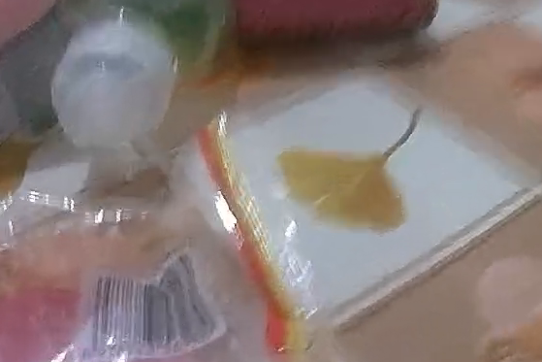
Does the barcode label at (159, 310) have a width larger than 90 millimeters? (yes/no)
No
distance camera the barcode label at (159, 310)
172 millimeters
